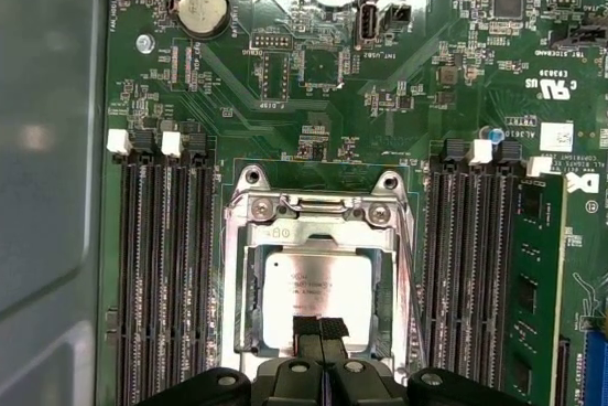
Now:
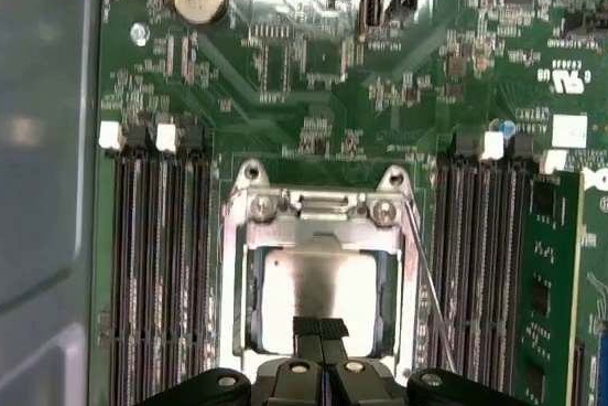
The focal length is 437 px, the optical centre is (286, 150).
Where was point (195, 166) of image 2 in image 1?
[198, 170]
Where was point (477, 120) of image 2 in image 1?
[468, 127]
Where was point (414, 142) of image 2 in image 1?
[408, 148]
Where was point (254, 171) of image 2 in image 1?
[255, 175]
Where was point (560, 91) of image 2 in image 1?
[547, 98]
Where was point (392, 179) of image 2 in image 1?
[387, 183]
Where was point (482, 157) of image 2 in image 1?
[472, 162]
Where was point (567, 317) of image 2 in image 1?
[552, 314]
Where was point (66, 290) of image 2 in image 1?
[75, 289]
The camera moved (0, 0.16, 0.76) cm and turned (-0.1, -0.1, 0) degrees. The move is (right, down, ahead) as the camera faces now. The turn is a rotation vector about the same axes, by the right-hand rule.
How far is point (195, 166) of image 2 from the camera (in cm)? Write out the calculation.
Same point in image 1: (198, 170)
Lens distortion: small
Corrected for the turn = (198, 170) rotated by (0.1, 0.1, 0) degrees = (199, 169)
Shift in x = 199 − 195 = 4 px, too small to triangulate
Depth ≈ 16.8 cm
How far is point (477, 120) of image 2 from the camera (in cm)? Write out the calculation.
Same point in image 1: (468, 127)
Lens distortion: small
Corrected for the turn = (468, 127) rotated by (0.1, 0.1, 0) degrees = (469, 126)
Shift in x = 469 − 477 = -8 px, too small to triangulate
Depth ≈ 16.8 cm
